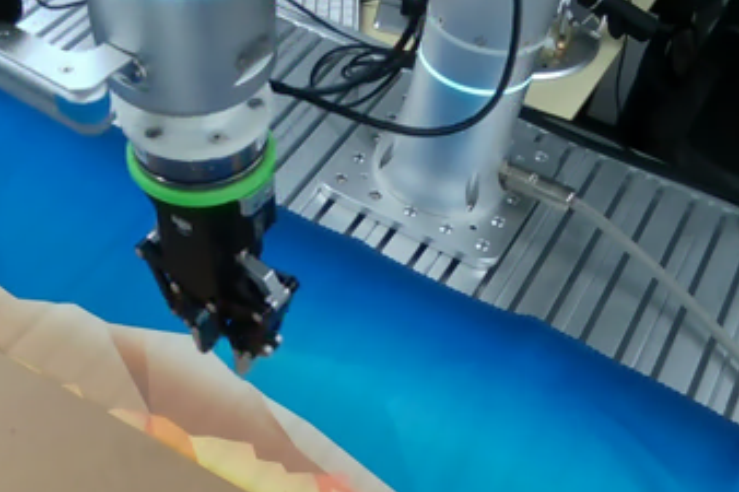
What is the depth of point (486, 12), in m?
0.948
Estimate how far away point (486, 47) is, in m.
0.975
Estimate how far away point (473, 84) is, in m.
1.011
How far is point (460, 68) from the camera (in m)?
1.003
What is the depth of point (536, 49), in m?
0.997
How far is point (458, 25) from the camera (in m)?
0.973
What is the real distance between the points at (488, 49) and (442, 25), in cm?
5.3
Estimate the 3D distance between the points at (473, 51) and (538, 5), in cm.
7.4
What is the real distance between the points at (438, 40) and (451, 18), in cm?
3.2
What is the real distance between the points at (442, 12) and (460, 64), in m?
0.054
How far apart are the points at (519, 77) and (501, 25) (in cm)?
7.4
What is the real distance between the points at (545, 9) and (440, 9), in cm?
10.2
